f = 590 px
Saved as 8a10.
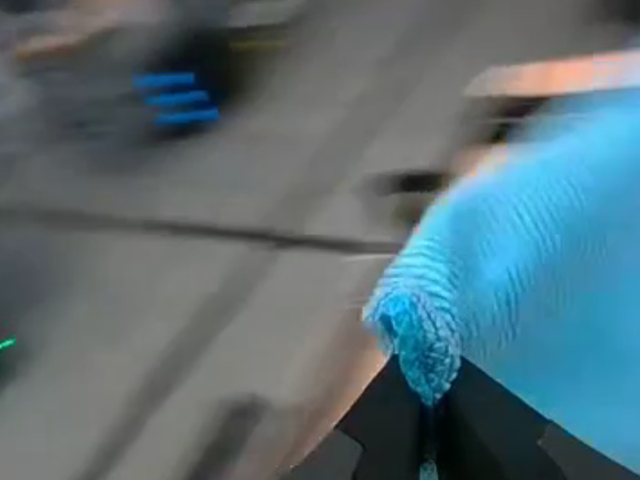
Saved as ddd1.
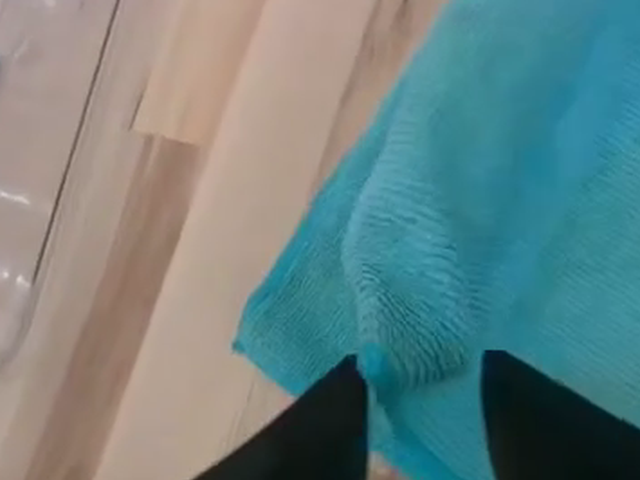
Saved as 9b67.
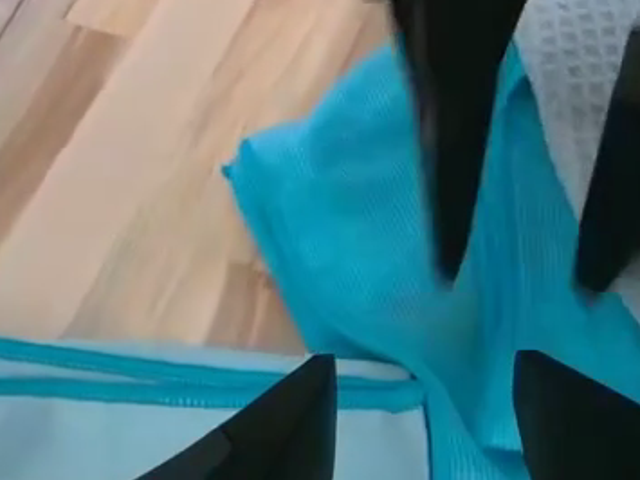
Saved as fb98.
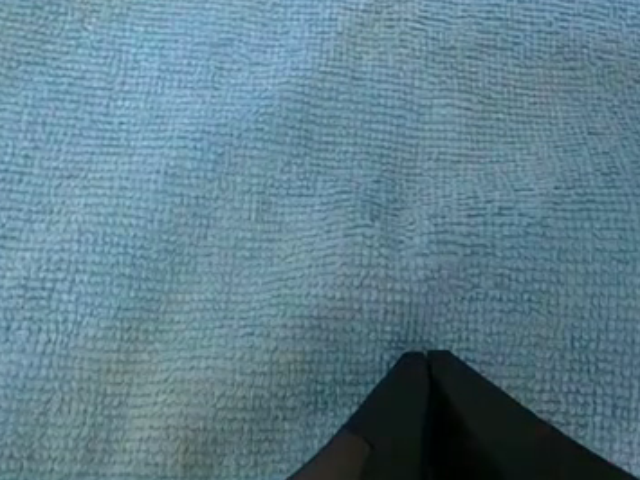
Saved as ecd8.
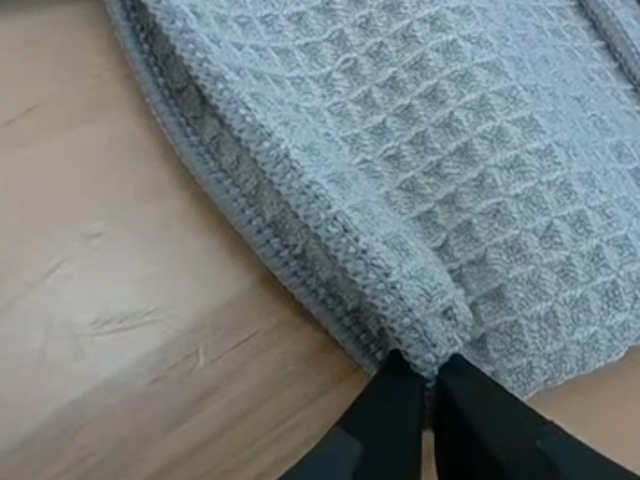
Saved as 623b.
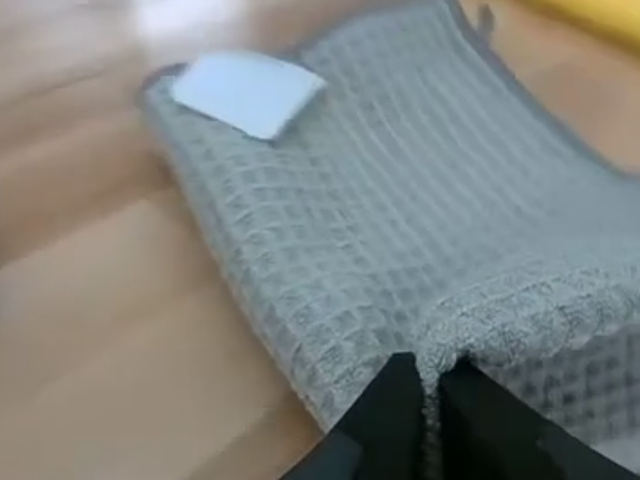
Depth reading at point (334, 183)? Around 0.19 m
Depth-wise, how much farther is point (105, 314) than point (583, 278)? Around 0.05 m
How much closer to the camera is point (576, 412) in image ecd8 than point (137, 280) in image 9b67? 0.12 m
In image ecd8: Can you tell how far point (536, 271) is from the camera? Around 0.11 m
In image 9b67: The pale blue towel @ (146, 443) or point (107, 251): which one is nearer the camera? The pale blue towel @ (146, 443)
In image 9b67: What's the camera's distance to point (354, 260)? Around 0.22 m
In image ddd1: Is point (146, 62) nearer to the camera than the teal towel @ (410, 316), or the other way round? The teal towel @ (410, 316)
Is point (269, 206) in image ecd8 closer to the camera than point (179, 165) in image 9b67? Yes
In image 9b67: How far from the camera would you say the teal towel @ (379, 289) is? Around 0.21 m
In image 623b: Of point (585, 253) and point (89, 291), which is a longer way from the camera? Point (89, 291)
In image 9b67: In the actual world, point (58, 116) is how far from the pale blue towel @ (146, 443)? Around 0.15 m
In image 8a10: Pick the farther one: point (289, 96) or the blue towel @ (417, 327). Point (289, 96)
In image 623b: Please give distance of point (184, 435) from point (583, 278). Around 0.10 m
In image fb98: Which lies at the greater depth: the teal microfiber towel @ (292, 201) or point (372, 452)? The teal microfiber towel @ (292, 201)
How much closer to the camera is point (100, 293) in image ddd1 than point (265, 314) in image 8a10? 1.89 m
